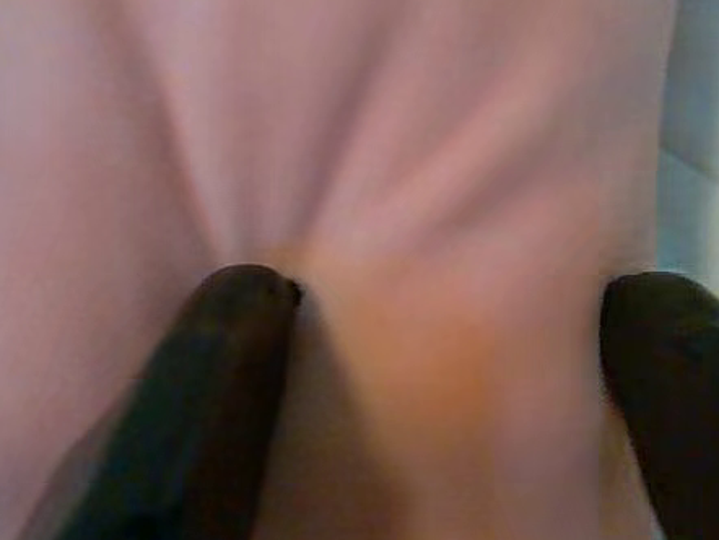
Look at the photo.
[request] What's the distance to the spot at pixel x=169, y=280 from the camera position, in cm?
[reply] Approximately 9.5 centimeters
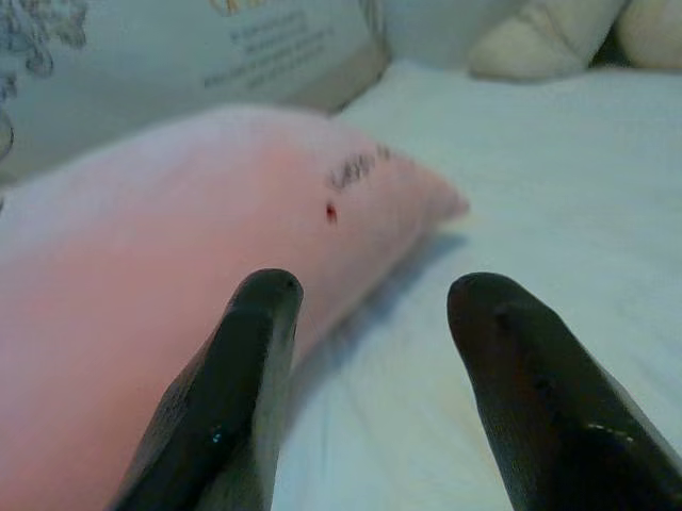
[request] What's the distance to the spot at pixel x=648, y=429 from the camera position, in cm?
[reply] Approximately 6.2 centimeters
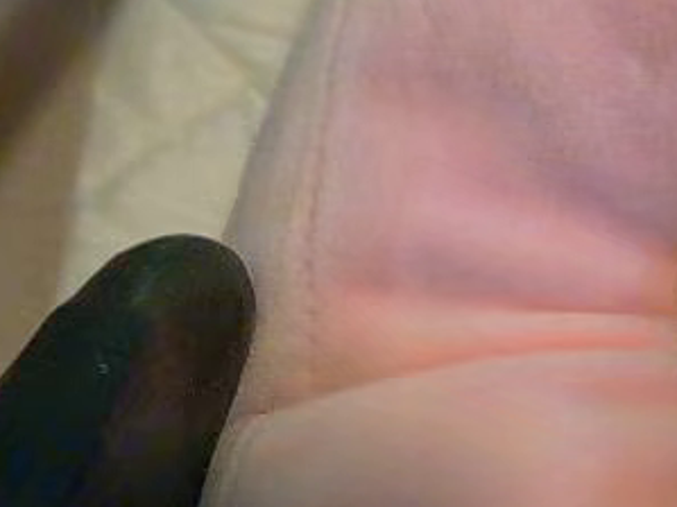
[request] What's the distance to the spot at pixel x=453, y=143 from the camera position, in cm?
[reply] Approximately 9.8 centimeters
